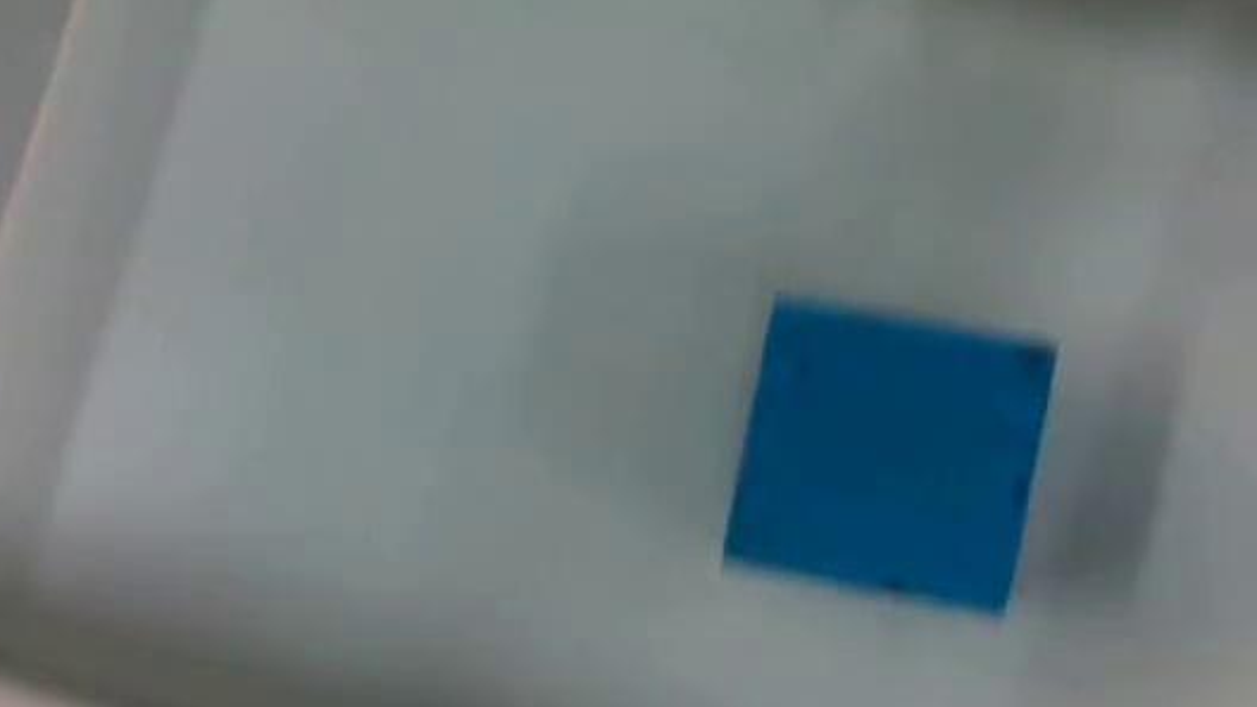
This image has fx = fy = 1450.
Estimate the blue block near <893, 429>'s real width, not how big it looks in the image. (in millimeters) roughly 50 millimeters
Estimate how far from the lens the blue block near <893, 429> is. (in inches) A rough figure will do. 10 inches, roughly.
